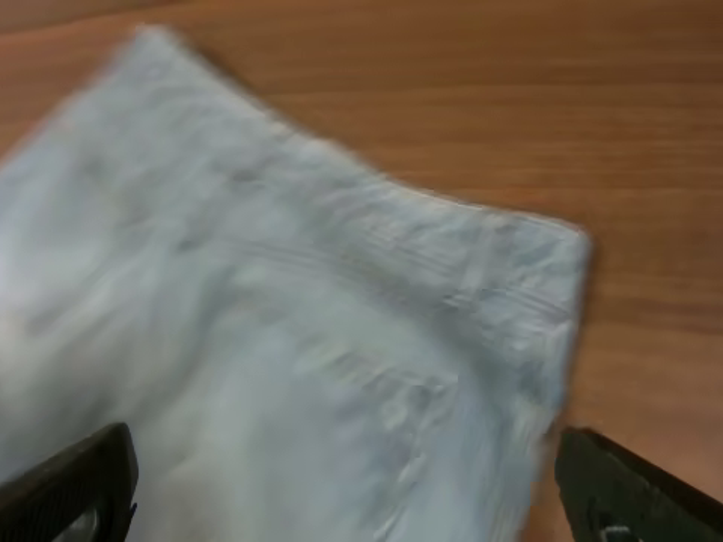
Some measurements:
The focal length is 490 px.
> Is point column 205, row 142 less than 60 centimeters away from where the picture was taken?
Yes.
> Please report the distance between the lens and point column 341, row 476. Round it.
~23 centimeters.
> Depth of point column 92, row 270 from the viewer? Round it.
~32 centimeters.
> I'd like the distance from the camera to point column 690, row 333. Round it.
~21 centimeters.
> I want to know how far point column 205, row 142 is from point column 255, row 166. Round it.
~5 centimeters.
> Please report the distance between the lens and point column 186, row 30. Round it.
~36 centimeters.
